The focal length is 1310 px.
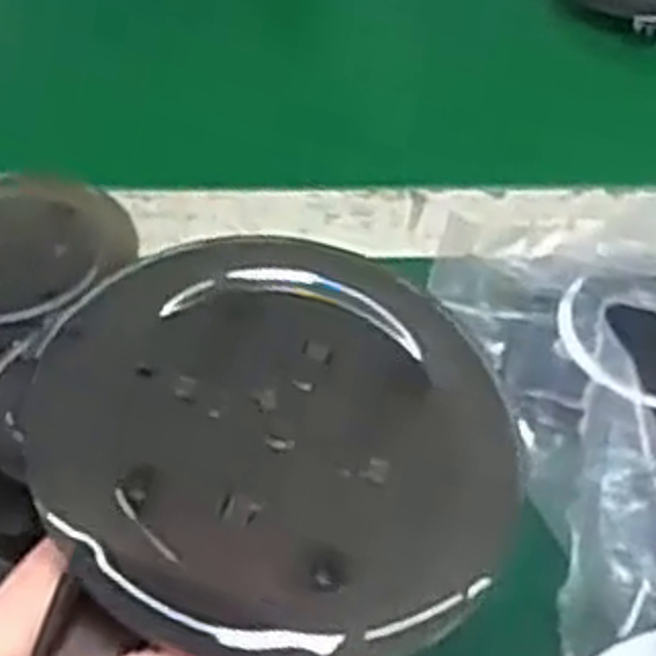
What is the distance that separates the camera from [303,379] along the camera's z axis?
0.832 feet

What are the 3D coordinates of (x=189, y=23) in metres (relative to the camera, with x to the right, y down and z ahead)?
(-0.096, -0.210, 0.889)

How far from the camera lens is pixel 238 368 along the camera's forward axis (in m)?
0.252

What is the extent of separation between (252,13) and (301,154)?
113mm

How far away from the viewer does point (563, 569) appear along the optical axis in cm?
35.5

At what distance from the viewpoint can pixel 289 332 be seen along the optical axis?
258 millimetres

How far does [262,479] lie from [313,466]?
10mm

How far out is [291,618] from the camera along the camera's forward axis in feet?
0.746

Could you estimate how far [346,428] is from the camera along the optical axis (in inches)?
9.81

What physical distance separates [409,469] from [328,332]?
32mm

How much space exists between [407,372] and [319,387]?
0.017 m

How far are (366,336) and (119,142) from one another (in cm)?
68.5

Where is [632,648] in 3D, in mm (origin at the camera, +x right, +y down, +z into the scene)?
(73, 77, 330)

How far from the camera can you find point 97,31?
0.862 metres

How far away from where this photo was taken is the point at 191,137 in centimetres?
92.8

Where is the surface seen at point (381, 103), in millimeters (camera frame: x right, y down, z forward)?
(38, -164, 950)

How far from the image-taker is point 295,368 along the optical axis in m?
0.254

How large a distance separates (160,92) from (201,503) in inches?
27.86
